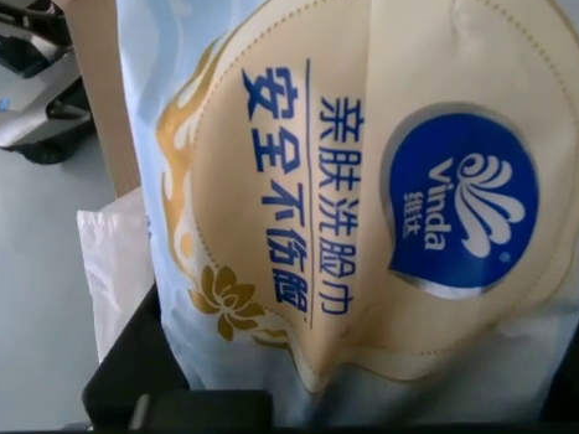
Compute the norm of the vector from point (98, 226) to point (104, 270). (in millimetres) Somewhere around 25 mm.
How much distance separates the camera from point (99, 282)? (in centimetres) It's about 22.7 cm away.
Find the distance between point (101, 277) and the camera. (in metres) 0.225 m.
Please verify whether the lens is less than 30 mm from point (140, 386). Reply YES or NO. NO
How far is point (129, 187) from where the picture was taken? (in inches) It's roughly 14.1 in from the lens.
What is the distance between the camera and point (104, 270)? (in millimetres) The depth is 224 mm.
